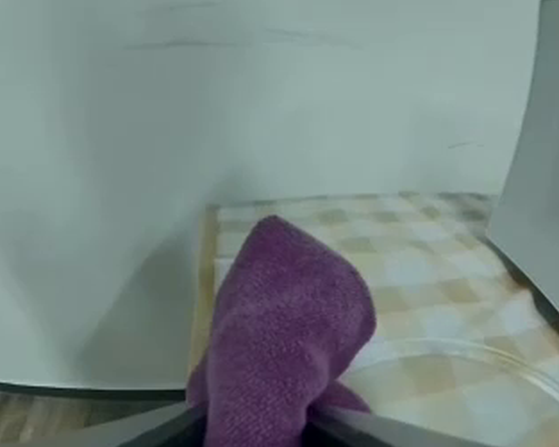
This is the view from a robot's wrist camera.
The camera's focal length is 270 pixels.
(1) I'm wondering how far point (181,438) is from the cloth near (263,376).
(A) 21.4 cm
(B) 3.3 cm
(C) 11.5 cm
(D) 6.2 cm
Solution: (B)
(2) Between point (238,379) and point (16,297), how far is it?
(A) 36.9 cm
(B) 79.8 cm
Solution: (B)
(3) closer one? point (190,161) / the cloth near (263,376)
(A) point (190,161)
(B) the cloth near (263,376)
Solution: (B)
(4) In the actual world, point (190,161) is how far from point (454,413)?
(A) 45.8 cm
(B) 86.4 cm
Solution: (A)
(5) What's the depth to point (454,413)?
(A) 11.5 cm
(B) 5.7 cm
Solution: (A)
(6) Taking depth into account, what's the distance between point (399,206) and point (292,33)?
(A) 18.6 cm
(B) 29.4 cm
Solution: (B)
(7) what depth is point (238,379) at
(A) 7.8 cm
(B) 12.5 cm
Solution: (A)
